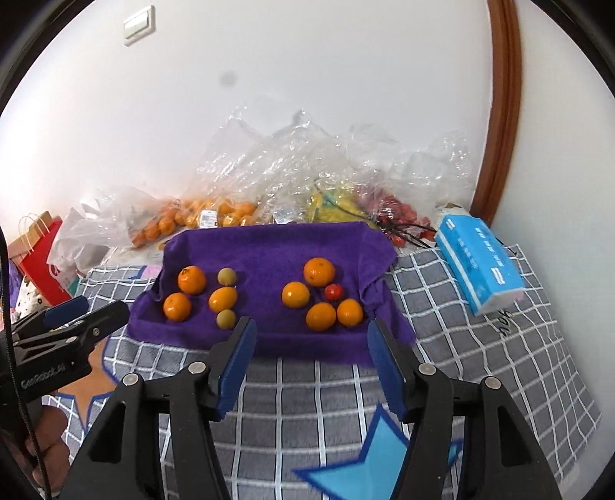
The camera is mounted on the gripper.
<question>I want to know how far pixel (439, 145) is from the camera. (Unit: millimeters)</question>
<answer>376 mm</answer>
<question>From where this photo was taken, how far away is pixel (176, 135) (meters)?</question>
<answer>0.402 m</answer>
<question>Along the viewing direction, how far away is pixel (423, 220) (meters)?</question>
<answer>0.397 m</answer>
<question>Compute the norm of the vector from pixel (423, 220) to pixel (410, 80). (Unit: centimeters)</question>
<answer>29.1 cm</answer>
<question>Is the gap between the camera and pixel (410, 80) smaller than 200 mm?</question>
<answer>no</answer>
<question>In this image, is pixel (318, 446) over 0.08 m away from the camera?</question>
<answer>yes</answer>
